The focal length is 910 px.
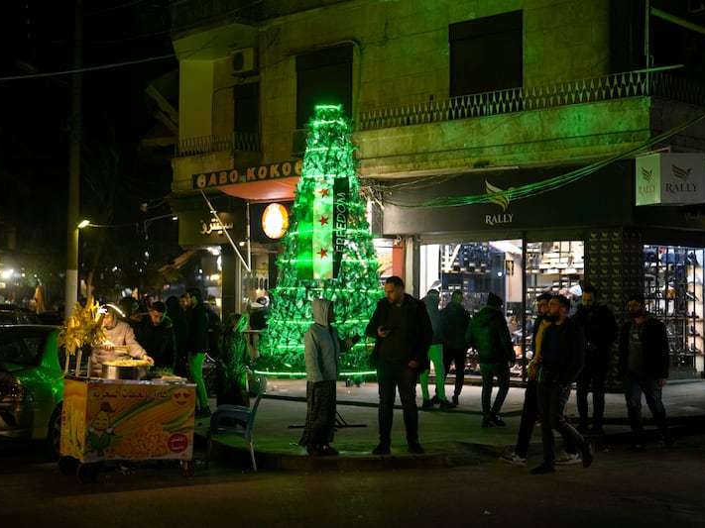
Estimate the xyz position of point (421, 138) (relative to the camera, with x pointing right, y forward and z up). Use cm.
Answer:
(151, 1976, 274)

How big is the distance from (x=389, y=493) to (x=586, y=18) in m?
12.0

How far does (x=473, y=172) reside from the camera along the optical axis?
1922 cm

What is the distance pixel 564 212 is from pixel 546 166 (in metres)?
1.05

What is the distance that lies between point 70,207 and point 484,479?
1630 centimetres

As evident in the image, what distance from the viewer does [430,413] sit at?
1501cm

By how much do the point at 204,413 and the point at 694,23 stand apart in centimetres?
1206

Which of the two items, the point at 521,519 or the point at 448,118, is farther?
the point at 448,118

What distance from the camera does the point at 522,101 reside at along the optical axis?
18.7 m

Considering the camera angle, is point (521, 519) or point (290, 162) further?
point (290, 162)

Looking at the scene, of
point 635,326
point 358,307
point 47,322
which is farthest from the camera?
point 47,322

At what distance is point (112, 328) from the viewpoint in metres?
10.8

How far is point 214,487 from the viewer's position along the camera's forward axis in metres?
9.25

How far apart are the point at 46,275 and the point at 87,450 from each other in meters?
49.3

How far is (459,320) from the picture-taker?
15893mm

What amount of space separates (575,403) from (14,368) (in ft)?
32.7

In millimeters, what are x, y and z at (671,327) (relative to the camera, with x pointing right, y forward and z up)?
(6701, 19179, -1332)

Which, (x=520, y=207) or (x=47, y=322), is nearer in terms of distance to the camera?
(x=520, y=207)

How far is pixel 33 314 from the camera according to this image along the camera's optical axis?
29344 millimetres

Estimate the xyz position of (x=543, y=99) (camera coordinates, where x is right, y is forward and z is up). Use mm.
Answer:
(3819, 18192, 3285)

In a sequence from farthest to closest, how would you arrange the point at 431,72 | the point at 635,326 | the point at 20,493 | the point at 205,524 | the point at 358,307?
1. the point at 431,72
2. the point at 358,307
3. the point at 635,326
4. the point at 20,493
5. the point at 205,524

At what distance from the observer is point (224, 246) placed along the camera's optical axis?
25.3m

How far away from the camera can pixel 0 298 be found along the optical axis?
57.5m
